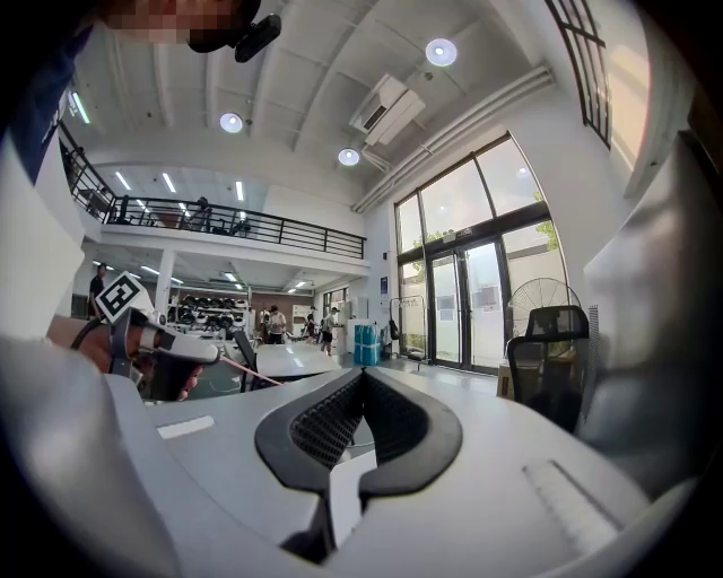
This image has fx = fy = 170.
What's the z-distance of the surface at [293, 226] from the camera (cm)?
442.8 cm.

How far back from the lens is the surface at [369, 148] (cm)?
Depth: 407.7 cm.

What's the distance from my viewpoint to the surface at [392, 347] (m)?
I'd estimate 4.096 m.

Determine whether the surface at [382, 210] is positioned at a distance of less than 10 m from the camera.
Yes

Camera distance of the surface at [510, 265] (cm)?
226.9 cm or so.

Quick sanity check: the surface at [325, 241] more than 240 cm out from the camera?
Yes

